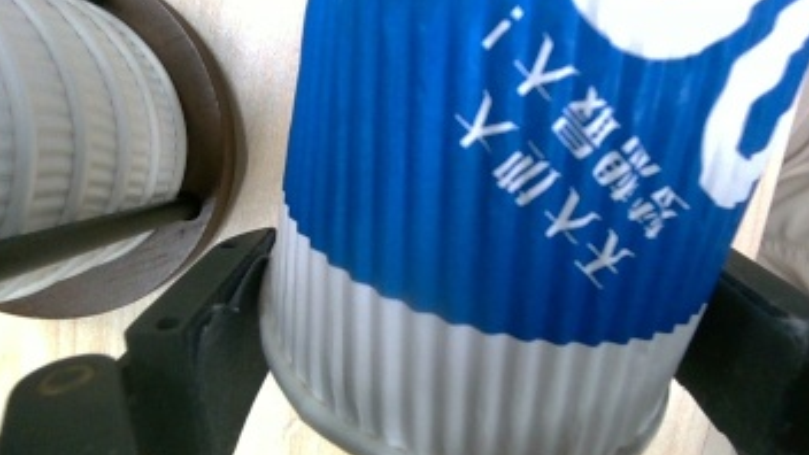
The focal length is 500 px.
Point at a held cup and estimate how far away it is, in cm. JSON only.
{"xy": [504, 214], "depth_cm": 4.3}
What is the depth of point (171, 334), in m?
0.06
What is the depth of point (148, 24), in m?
0.14
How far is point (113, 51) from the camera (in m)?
0.12
